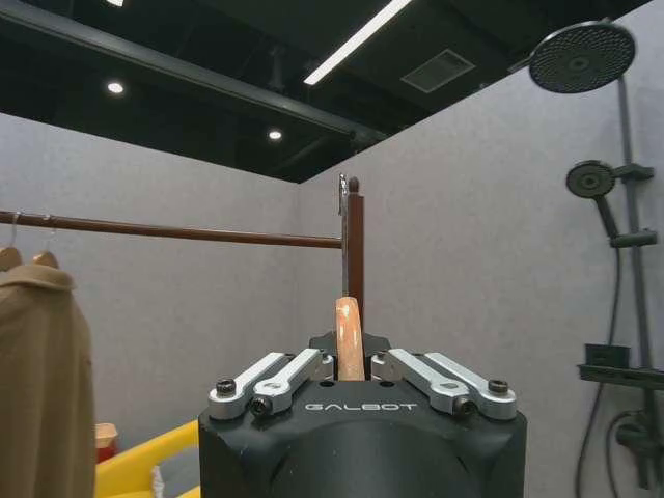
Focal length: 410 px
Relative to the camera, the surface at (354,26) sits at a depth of 3.593 metres.
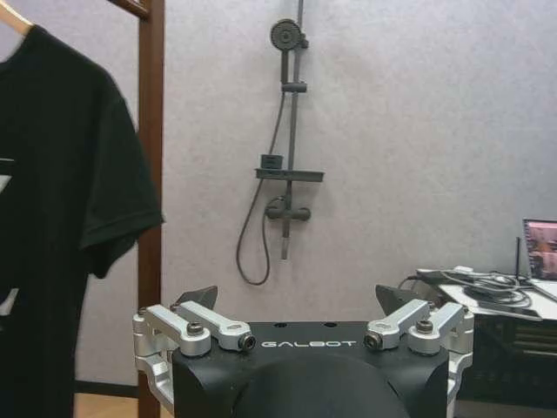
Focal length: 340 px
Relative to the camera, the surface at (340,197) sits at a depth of 1.508 metres.
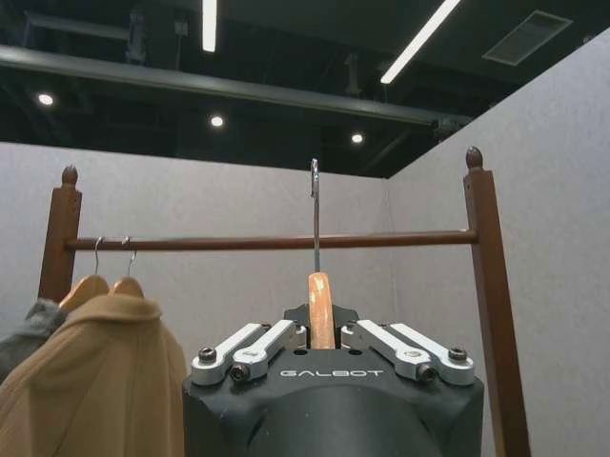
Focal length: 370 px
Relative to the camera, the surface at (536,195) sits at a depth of 1.468 metres.
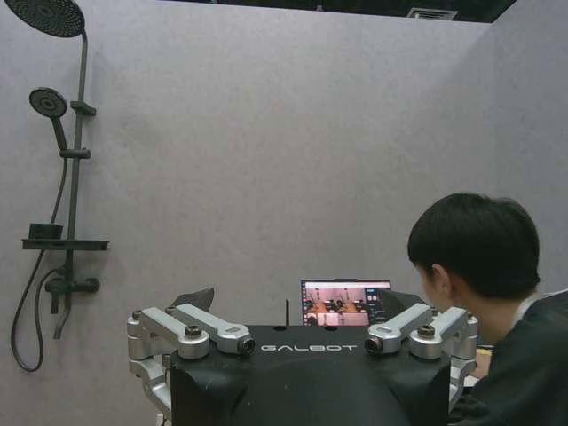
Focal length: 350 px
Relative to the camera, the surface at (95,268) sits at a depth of 1.416 metres.
